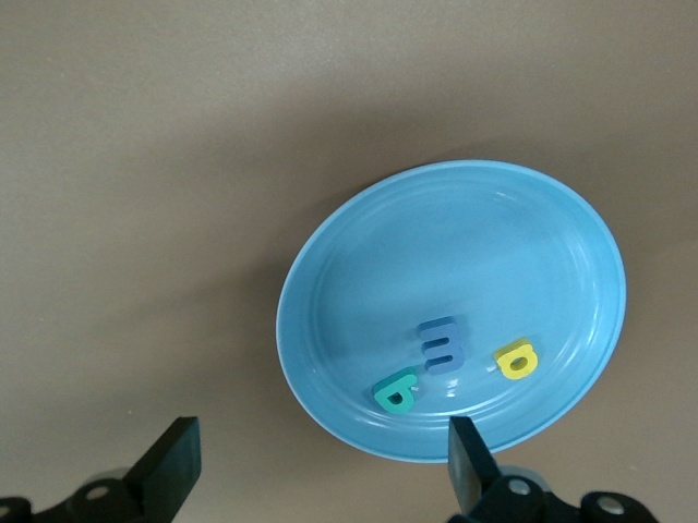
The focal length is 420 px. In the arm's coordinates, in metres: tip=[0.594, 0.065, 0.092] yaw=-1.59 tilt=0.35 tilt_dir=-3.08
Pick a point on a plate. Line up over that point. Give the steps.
Plate: at (458, 240)
Spot straight below the gripper: (329, 306)
Offset right in the picture: about 0.074 m
Offset up in the picture: about 0.037 m
Picture right, in the arm's axes = (cos(yaw), sin(yaw)) = (cos(-1.59), sin(-1.59)) = (-0.019, -1.000)
Picture up, in the arm's axes = (-sin(yaw), cos(yaw)) = (1.000, -0.019)
Move = offset right * picture right + offset up * picture up = 0.074 * (-0.019, -1.000) + 0.037 * (1.000, -0.019) = (0.036, -0.075) m
Goal = tip + move = (0.594, 0.065) + (0.036, -0.075) = (0.630, -0.010) m
Distance to move = sqrt(0.036^2 + (-0.075)^2) = 0.083 m
Lined up before the move (within 0.02 m)? 0.083 >= 0.02, so no
